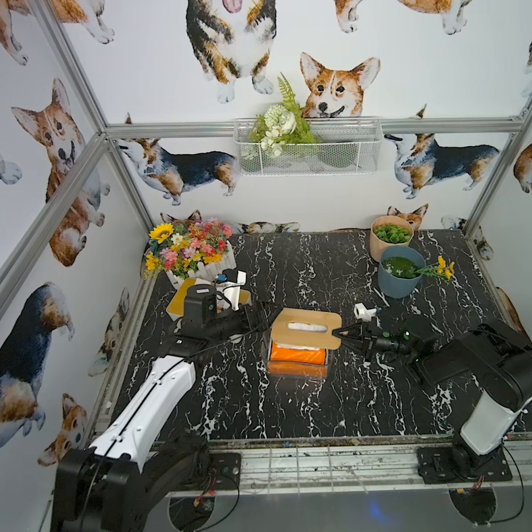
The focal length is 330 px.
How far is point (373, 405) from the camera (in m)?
0.846
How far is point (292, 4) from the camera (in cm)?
74.9
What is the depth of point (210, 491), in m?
0.725
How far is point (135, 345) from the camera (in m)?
0.967
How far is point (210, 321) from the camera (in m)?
0.651
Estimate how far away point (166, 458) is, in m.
0.583
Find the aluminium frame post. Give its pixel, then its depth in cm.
(522, 124), 93.5 cm
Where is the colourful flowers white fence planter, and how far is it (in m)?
(192, 247), 0.963 m
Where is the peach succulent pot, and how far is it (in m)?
(385, 231), 1.069 m
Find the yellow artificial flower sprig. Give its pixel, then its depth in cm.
(439, 269), 93.3 cm
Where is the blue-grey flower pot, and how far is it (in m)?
(398, 274), 1.031 m
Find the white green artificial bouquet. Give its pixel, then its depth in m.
(280, 124), 0.801 m
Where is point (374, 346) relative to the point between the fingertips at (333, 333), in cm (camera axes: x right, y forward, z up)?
9.1, -4.4, -2.0
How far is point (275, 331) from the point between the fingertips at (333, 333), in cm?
14.0
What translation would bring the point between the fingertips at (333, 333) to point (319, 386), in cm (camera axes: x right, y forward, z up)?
-3.0, 6.9, -15.5
